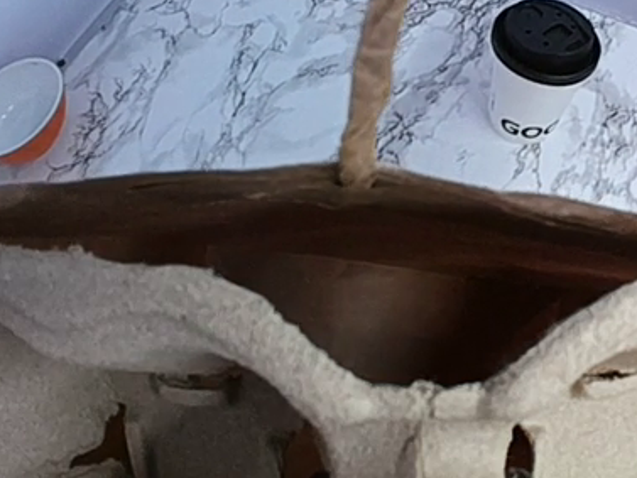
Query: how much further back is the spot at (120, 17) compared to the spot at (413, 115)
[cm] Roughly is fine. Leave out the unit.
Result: 10
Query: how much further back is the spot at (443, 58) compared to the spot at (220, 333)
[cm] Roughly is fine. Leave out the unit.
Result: 47
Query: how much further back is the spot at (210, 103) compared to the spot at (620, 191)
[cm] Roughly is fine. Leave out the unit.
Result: 8
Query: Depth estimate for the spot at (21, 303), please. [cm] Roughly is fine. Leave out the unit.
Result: 8
